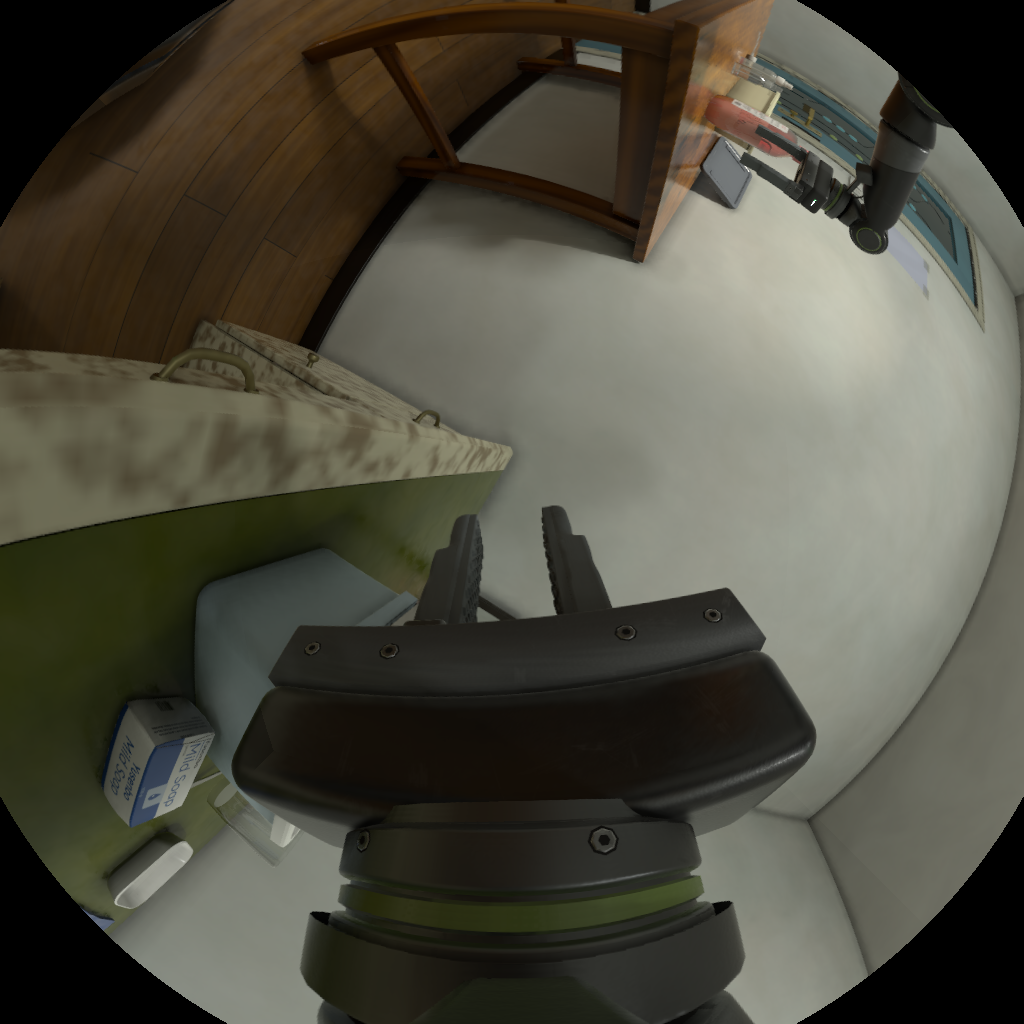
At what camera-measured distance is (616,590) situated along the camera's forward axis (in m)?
0.753

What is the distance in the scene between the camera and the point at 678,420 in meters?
0.679

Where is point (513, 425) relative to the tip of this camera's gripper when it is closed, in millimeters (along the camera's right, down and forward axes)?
(3, -195, 584)

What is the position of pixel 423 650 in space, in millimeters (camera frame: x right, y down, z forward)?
(-19, 29, 69)

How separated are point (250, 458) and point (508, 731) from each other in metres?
0.160

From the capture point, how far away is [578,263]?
66.6cm

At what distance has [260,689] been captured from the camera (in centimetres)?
12.1

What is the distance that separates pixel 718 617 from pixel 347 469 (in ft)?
0.743

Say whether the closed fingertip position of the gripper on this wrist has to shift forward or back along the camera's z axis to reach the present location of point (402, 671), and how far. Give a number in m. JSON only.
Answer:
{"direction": "back", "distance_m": 0.100}

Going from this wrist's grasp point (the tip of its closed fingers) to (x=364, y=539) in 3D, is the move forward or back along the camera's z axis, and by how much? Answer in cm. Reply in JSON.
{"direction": "forward", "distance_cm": 14.3}

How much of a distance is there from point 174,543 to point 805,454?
1001 mm

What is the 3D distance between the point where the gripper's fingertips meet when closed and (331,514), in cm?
14.6

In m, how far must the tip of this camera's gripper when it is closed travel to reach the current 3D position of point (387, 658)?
0.103

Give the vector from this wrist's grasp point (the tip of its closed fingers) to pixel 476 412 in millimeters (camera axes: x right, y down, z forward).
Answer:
(-78, -228, 595)

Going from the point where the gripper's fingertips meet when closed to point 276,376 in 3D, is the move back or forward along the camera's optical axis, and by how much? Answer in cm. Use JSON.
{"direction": "forward", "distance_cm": 28.6}

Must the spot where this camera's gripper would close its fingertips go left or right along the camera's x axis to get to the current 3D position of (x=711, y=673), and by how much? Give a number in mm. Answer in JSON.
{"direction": "right", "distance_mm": 37}

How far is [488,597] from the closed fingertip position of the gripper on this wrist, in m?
0.678

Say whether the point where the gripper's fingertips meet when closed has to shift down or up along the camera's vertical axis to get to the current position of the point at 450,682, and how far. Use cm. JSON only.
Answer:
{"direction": "down", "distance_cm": 2.4}

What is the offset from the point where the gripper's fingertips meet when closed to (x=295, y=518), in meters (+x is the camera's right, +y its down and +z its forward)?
(-0.135, -0.004, 0.028)

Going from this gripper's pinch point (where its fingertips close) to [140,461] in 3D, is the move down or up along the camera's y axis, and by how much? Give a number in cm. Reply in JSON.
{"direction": "up", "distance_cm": 2.6}
